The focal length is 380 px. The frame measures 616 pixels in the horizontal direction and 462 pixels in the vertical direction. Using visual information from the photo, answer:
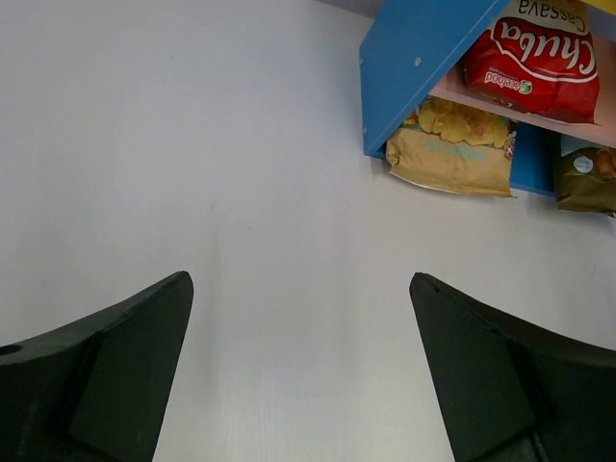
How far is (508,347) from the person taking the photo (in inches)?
3.17

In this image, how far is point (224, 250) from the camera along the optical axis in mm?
407

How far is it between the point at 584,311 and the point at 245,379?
509mm

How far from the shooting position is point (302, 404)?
37.7 centimetres

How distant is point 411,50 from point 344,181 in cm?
17.2

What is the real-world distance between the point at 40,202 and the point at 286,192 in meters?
0.254

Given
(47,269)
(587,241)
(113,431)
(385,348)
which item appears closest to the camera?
(113,431)

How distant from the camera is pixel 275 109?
49.6 cm

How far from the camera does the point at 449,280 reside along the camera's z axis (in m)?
0.492

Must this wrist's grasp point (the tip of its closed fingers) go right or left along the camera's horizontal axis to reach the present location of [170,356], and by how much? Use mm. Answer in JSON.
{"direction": "left", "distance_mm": 45}

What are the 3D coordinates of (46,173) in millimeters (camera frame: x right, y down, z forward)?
(-265, -61, 374)

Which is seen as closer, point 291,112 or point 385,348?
point 385,348

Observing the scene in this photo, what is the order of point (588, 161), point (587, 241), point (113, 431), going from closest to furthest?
1. point (113, 431)
2. point (588, 161)
3. point (587, 241)

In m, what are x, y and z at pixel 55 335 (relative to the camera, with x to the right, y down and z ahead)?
(-0.058, 0.023, 0.085)

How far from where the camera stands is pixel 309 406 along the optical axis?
14.93 inches

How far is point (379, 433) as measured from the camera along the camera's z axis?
1.290ft

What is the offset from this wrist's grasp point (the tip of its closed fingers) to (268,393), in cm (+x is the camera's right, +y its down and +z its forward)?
(-3.9, 13.8, 22.2)

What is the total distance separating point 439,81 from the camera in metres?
0.397

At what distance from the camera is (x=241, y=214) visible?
42.8 centimetres

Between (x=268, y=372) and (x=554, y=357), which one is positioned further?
(x=268, y=372)

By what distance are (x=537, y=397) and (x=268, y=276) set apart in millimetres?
354

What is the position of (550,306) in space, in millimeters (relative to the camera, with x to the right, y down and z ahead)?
(346, 103, 534)

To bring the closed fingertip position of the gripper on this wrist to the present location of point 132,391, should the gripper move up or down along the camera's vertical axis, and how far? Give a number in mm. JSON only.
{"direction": "down", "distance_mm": 22}

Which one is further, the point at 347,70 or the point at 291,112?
the point at 347,70

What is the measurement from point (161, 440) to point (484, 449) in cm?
32.0

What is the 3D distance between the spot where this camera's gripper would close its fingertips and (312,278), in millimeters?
282

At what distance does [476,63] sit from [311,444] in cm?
41.4
